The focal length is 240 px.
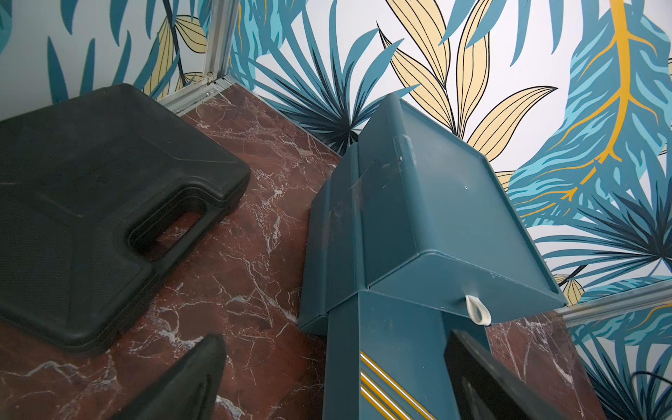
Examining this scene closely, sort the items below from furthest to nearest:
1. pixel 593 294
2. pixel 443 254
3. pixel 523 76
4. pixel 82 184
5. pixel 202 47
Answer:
pixel 593 294 > pixel 202 47 > pixel 523 76 > pixel 82 184 > pixel 443 254

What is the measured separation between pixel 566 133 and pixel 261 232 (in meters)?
0.601

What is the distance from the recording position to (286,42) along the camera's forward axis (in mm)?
477

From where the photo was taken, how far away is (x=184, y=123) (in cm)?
30.5

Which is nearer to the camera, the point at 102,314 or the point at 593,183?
the point at 102,314

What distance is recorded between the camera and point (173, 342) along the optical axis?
0.778 ft

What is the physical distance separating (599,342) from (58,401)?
112.0 cm

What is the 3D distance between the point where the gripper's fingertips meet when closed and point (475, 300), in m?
0.166

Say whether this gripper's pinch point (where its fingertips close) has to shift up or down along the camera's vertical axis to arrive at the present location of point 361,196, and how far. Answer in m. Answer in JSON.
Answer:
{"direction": "up", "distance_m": 0.063}

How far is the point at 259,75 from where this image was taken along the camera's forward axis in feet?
1.735

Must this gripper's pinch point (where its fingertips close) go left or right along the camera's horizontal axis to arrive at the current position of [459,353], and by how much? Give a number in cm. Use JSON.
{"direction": "right", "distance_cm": 4.5}

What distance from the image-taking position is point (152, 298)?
23.6 cm

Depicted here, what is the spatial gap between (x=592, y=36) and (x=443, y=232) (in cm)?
47.2

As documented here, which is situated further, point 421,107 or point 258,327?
point 421,107

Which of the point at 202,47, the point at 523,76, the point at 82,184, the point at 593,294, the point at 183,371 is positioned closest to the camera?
the point at 183,371

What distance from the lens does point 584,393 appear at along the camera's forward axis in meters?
0.571

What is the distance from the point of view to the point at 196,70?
0.502m

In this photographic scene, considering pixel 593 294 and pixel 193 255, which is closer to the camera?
pixel 193 255

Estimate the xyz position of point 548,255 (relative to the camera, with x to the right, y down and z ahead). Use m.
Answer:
(0.588, 0.120, 0.648)

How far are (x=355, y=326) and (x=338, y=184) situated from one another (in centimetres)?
17.5

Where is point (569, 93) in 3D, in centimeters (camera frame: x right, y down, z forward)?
(42.3, -19.5, 42.4)

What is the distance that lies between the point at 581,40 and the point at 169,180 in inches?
24.96

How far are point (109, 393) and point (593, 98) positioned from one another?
76.7cm

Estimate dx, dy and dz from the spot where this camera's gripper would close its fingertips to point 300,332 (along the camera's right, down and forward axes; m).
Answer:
(-0.045, 0.100, 0.211)

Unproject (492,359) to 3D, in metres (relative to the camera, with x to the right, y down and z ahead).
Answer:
(0.051, 0.046, 0.077)

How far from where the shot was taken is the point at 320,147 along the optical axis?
0.546m

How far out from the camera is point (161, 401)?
2.46 inches
